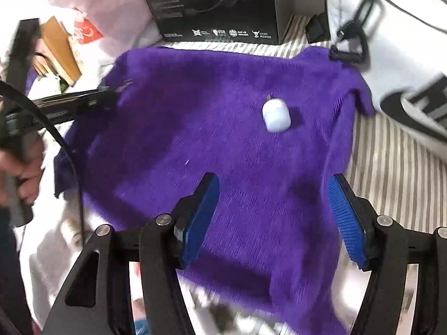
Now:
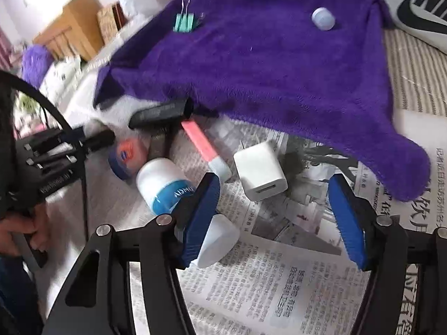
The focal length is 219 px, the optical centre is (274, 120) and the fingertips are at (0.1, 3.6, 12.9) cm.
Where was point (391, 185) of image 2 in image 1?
out of view
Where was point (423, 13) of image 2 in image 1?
[418, 115]
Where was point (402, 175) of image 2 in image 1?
out of view
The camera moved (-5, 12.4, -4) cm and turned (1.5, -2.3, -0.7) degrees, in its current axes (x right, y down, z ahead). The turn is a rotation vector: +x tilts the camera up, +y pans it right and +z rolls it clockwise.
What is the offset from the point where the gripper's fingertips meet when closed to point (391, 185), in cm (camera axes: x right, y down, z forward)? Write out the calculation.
Same point in image 1: out of view, so can't triangulate
Depth ≈ 12.7 cm
Right of the camera ≈ 7.8 cm
Down from the camera ≈ 4.4 cm
Offset = (right, down, depth) − fingertips = (7.8, 4.4, 12.7) − (0.1, 3.6, 12.9) = (7.7, 0.8, -0.2) cm
Would closing now pinch that exact spot? no
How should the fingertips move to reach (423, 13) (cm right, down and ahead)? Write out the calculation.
Same point in image 1: (418, 115)
Lens distortion: too large to triangulate
Depth ≈ 18.7 cm
Right of the camera ≈ 17.4 cm
Down from the camera ≈ -12.5 cm
Offset = (right, down, depth) − fingertips = (17.4, -12.5, 18.7) − (0.1, 3.6, 12.9) = (17.3, -16.1, 5.8) cm
Would closing now pinch that exact spot? no
